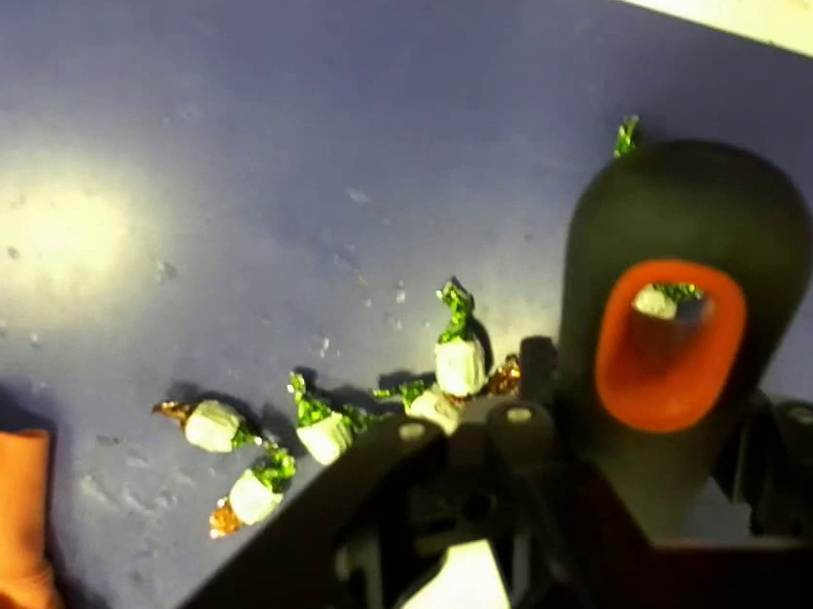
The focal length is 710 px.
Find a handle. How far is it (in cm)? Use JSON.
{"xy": [693, 215], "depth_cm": 10.5}
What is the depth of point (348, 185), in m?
0.299
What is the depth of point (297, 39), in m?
0.292
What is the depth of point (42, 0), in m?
0.312
